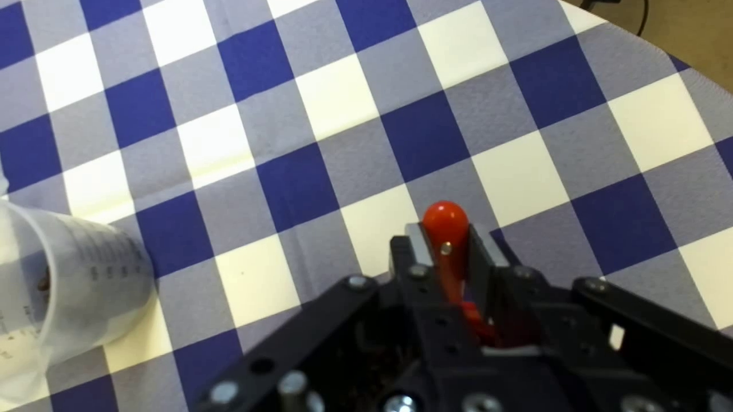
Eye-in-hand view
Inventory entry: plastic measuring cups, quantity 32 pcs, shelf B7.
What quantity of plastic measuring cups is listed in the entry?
32 pcs

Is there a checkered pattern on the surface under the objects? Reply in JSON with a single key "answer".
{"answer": "yes"}

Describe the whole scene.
A dark mechanical gripper with visible screws reaches in from the bottom, with a shiny red rounded object at its tip. Below it is a blue, grey and white checkered tablecloth, and a translucent plastic cup with printed markings lies at the left. A bit of brownish floor and a dark cable show in the top right corner.

How far into the scene is pixel (316, 71), counting from the camera in inches?
About 10.3 inches

Please tell me the depth of pixel (575, 246) as seen from the camera. (in inches)
About 9.1 inches

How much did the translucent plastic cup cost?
The photo can't tell us what the cup cost.

